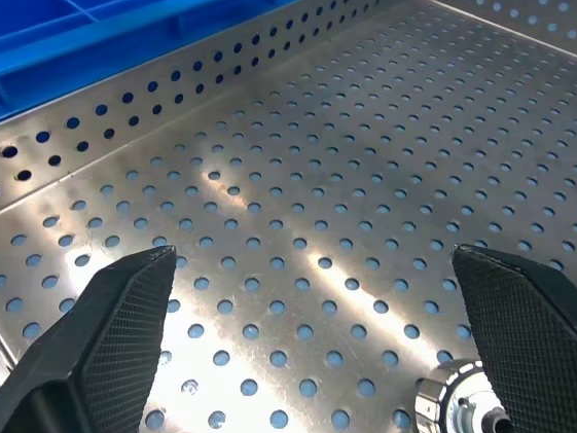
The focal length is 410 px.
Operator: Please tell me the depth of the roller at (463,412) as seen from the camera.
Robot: 14 centimetres
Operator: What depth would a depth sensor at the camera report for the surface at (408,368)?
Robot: 17 centimetres
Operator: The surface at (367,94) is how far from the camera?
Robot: 29 centimetres
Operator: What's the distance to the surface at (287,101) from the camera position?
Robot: 28 centimetres
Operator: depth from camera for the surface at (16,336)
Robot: 16 centimetres
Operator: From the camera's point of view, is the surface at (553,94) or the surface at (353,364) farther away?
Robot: the surface at (553,94)
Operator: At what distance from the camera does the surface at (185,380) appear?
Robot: 16 centimetres
